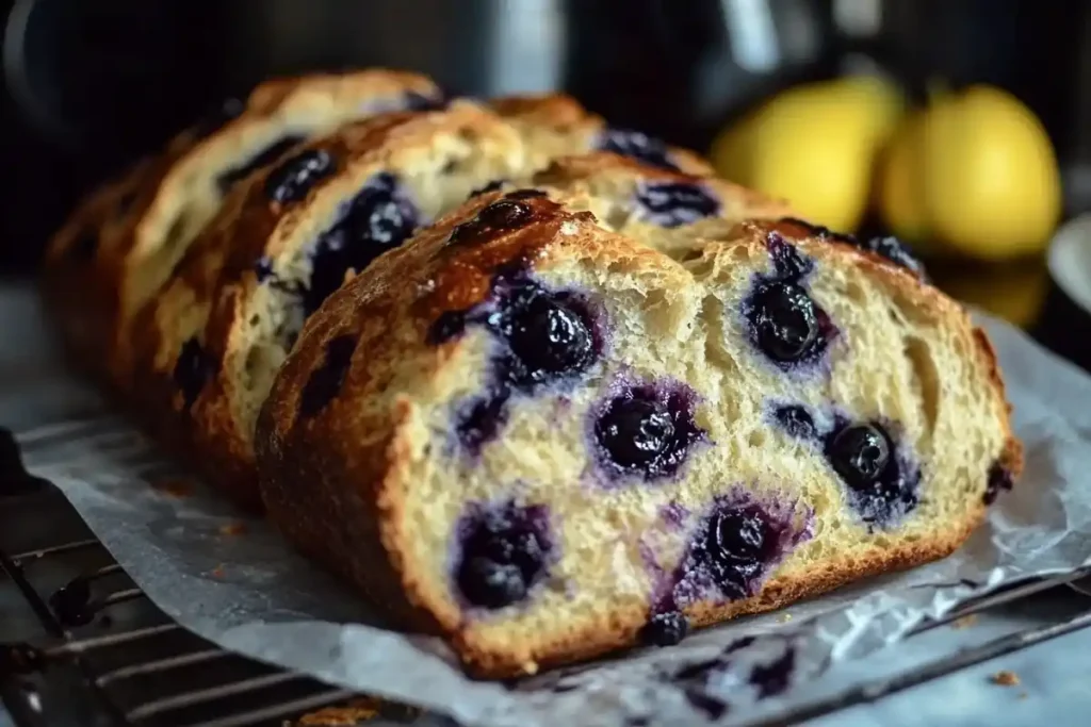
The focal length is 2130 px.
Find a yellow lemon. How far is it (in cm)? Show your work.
Position in the image: (815, 146)
Edge pixels: (726, 177), (900, 114)
Size in pixels = sqrt((900 - 726)**2 + (177 - 114)**2) = 185 px
Real size ~ 5.7 cm
Distance = focal length * real size / size in pixels = 2130 * 5.7 / 185 = 65.6 cm
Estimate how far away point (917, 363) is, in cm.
46.3
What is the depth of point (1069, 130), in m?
0.76
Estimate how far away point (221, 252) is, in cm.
49.3
